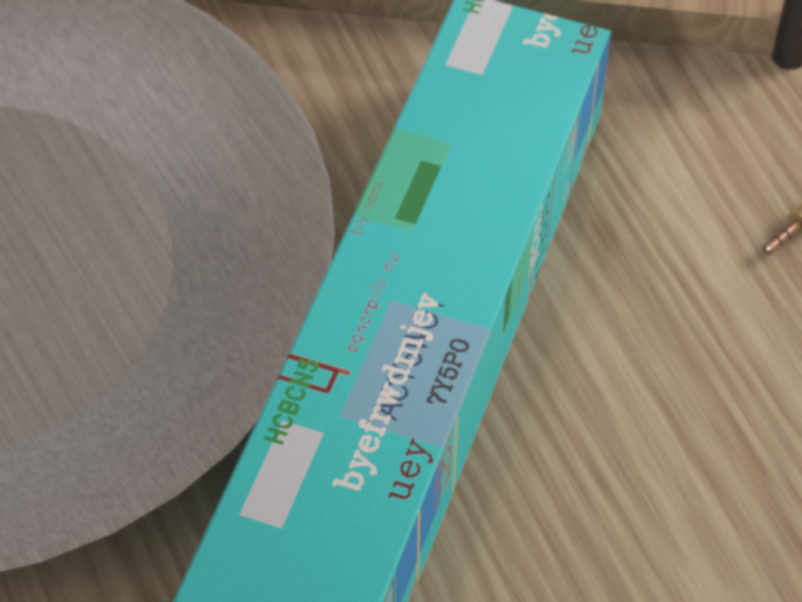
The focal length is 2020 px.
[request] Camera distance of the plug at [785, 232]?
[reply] 22.0 inches
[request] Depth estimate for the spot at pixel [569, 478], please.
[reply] 20.5 inches
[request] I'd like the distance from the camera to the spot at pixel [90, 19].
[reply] 23.3 inches
